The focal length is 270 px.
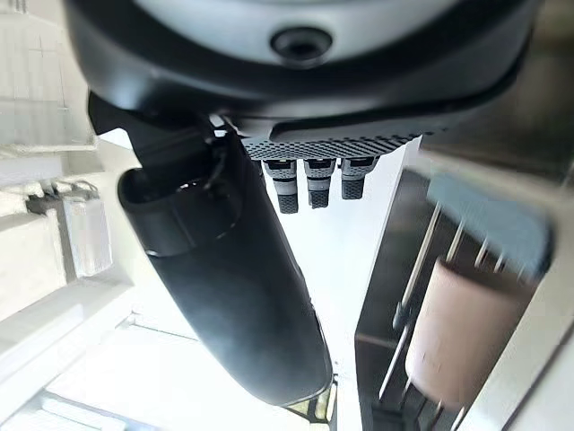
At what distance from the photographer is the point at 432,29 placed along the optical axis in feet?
0.139

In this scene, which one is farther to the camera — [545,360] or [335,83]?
[545,360]

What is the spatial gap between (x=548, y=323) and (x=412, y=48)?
129 mm

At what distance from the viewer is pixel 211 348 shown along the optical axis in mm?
74

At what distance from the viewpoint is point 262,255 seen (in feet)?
0.212

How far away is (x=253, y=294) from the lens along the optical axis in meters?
0.067

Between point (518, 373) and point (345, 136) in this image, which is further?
point (518, 373)

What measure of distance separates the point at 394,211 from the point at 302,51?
1.463 ft

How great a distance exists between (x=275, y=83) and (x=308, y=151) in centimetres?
4.7

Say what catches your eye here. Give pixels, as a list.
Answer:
- cup (462,333)

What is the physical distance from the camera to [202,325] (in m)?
0.070

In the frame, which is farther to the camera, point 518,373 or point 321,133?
point 518,373

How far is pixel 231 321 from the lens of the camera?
0.226ft

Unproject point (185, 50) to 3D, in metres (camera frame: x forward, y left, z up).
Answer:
(0.045, 0.017, 0.029)

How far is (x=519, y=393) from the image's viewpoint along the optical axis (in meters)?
0.118

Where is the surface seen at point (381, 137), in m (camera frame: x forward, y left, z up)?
(0.068, -0.024, 0.022)

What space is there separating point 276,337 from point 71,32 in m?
0.077

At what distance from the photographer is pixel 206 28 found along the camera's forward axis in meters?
0.042
